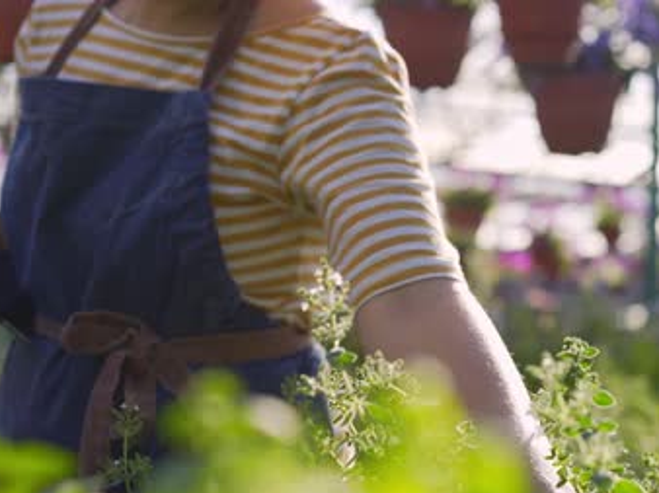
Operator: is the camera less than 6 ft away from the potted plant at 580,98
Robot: nope
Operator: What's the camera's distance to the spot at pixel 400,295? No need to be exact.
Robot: 6 ft
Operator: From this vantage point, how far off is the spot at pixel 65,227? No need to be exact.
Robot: 7 ft
